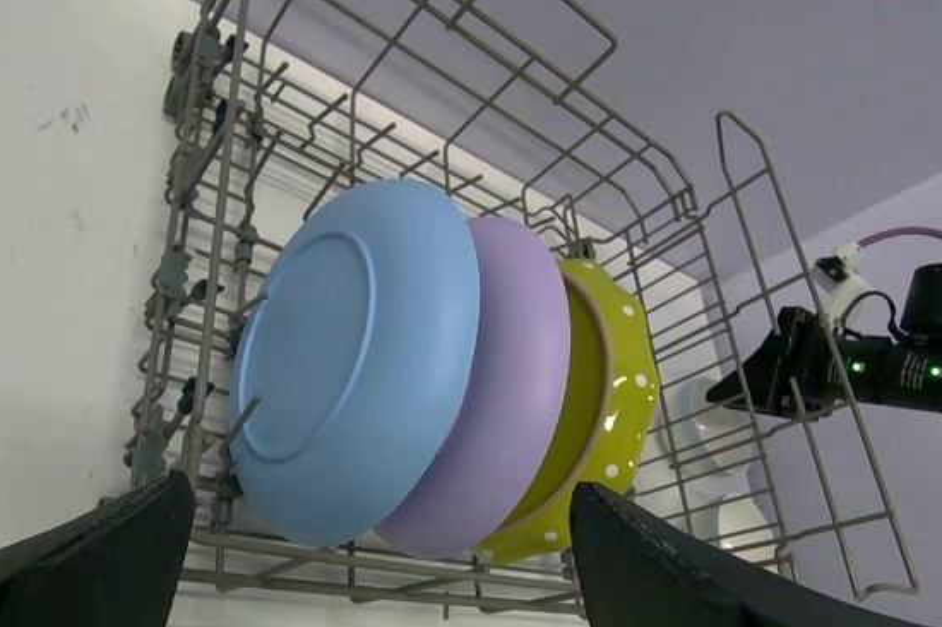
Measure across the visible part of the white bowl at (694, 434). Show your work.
Physical size ≈ 11.6 cm
Edges: (699, 376), (721, 471)
Size in the image = √((721 − 699)² + (471 − 376)²) = 98 px
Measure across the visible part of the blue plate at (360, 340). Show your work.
Physical size ≈ 18.4 cm
Edges: (281, 533), (430, 187)
Size in the image = √((430 − 281)² + (533 − 187)²) = 377 px
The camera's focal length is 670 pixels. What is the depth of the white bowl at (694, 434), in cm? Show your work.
Distance = focal length × physical size ÷ size in the image = 670 × 11.6 ÷ 98 = 79.3 cm
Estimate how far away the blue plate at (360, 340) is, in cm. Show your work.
Distance = focal length × physical size ÷ size in the image = 670 × 18.4 ÷ 377 = 32.7 cm
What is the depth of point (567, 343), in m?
0.307
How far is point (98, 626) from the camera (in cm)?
10.7
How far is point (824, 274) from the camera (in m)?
0.627
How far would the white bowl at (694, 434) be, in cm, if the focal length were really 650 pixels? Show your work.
Distance = focal length × physical size ÷ size in the image = 650 × 11.6 ÷ 98 = 76.9 cm
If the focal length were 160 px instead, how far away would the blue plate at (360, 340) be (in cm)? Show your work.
Distance = focal length × physical size ÷ size in the image = 160 × 18.4 ÷ 377 = 7.8 cm
